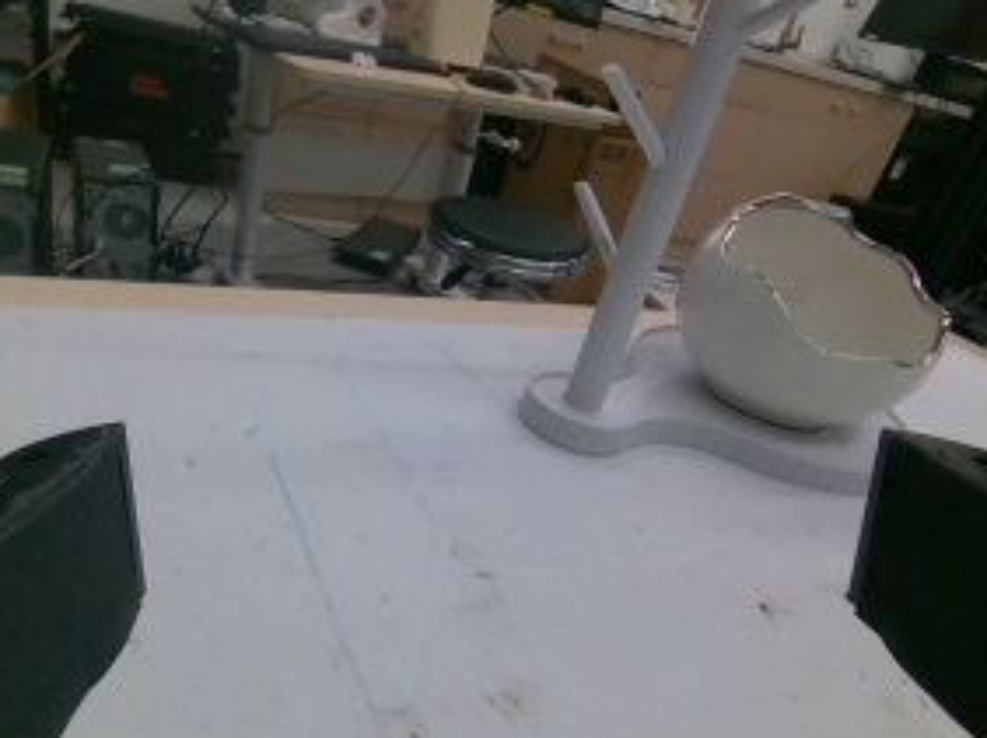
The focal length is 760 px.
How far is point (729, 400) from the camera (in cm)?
41.4
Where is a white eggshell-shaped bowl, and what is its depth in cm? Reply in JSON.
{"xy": [810, 299], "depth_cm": 44.7}
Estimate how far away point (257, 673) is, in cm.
22.4
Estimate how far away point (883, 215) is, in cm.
310.9
